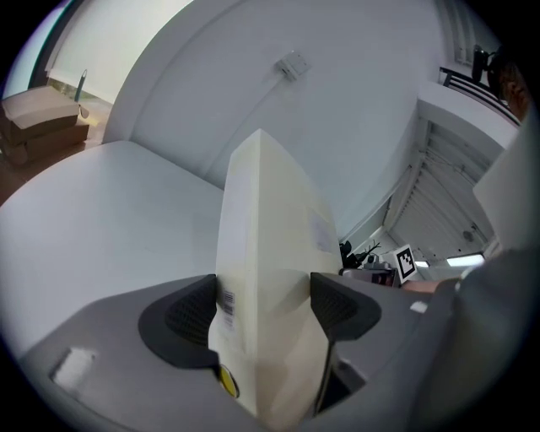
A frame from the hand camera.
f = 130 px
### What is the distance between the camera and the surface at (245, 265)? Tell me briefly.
The camera is 6.8 centimetres from the surface at (245, 265).

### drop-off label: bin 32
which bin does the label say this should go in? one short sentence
It should go in bin 32.

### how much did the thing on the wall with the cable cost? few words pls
Can't tell from the photo.

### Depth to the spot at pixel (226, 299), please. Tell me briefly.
7.1 centimetres from the camera.

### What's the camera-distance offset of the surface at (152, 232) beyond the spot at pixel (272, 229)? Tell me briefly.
Around 13.4 centimetres, I think.

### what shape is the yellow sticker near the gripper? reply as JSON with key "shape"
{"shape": "round"}

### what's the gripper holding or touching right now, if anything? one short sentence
It's gripping a white box between its two black fingers.

